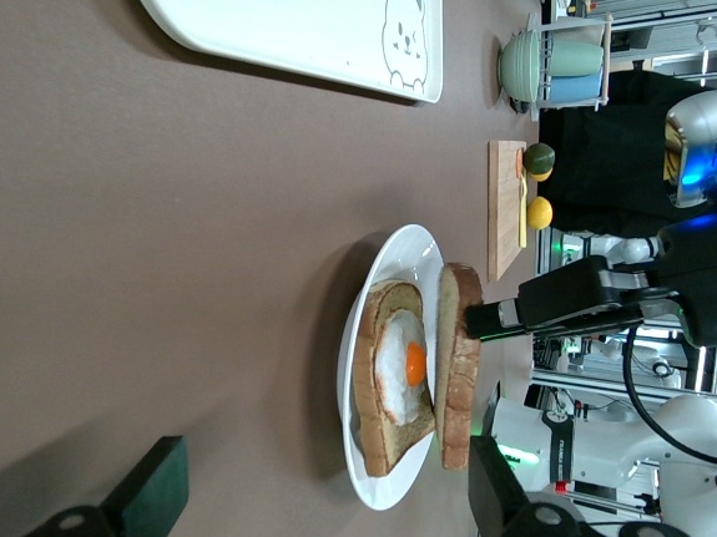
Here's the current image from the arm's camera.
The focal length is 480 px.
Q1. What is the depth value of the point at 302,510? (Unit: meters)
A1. 0.316 meters.

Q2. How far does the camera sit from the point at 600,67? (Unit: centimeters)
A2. 105.3 centimeters.

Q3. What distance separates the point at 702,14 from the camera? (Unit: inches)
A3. 65.5 inches.

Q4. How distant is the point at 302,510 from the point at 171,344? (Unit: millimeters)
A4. 170 millimeters.

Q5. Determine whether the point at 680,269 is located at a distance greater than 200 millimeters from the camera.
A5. Yes.

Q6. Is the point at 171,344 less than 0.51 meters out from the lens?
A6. Yes.

